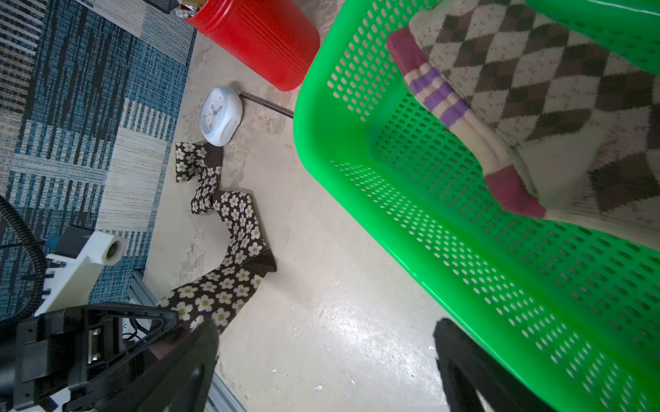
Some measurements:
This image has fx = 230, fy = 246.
Operator: To place the green basket located at column 551, row 290 at the clock, which direction across the image would it travel, left or right?
A) right
B) left
Robot: B
Operator: With respect to the clock, where is the green basket located at column 551, row 290 in depth from the camera: farther or closer?
A) farther
B) closer
Robot: B
Operator: To widen the gap from the clock, which vertical direction should the gripper move in the picture?
A) up
B) down
Robot: B
